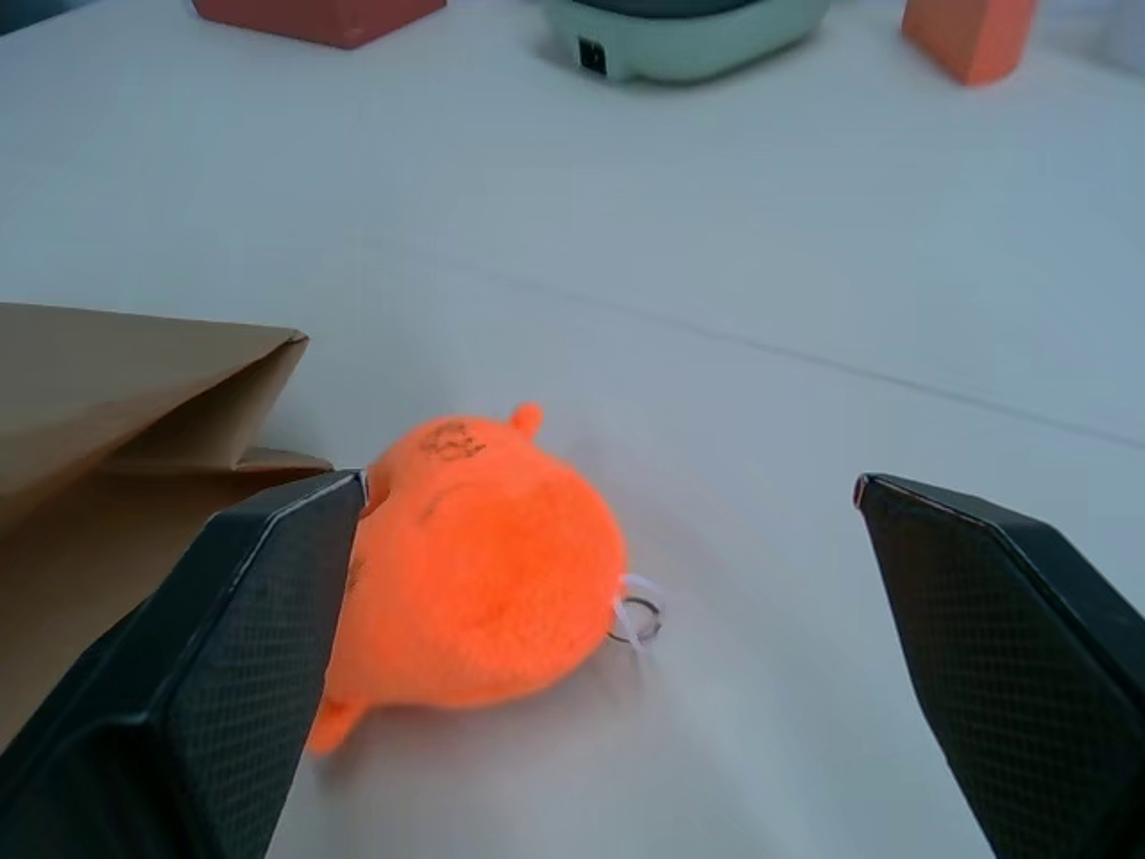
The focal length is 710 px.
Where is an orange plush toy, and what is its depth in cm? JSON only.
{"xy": [474, 566], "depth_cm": 16.4}
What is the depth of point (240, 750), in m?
0.063
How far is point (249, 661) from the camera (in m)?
0.065
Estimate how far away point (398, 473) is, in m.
0.181
